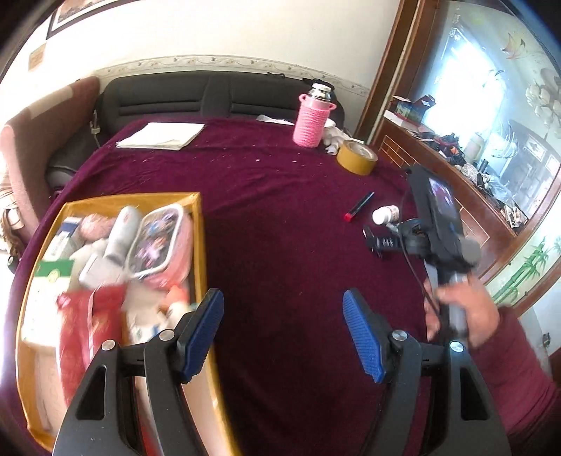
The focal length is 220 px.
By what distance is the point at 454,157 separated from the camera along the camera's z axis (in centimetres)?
77.1

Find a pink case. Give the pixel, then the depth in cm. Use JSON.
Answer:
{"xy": [157, 241], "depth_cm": 20.0}

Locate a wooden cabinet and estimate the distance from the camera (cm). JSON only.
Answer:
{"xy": [455, 182], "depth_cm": 75.5}

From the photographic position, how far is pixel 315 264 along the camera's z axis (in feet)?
0.92

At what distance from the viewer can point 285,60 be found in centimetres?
122.3

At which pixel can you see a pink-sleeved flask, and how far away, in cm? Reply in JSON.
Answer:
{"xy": [311, 119], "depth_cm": 49.5}

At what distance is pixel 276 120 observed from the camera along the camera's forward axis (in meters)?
1.22

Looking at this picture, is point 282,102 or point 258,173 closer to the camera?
point 258,173

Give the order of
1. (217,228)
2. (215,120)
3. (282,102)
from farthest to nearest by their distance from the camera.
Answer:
(282,102), (215,120), (217,228)

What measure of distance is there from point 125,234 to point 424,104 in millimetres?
1503

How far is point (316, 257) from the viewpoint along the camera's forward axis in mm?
288

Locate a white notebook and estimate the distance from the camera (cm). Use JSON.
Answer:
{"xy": [161, 137], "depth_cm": 42.9}

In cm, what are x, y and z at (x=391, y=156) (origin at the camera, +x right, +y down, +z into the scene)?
(71.4, -52.6, 119.6)

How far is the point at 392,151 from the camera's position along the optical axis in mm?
1180

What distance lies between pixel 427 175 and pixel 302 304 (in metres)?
0.20

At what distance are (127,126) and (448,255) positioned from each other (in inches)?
30.86

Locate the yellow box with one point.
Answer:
(201,224)

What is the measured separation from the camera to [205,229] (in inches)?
10.90

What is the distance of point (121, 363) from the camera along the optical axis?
55 mm

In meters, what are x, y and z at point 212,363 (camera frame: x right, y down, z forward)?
(-0.054, 0.099, 0.141)

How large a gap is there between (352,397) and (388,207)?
33.4cm

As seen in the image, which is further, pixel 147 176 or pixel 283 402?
pixel 147 176
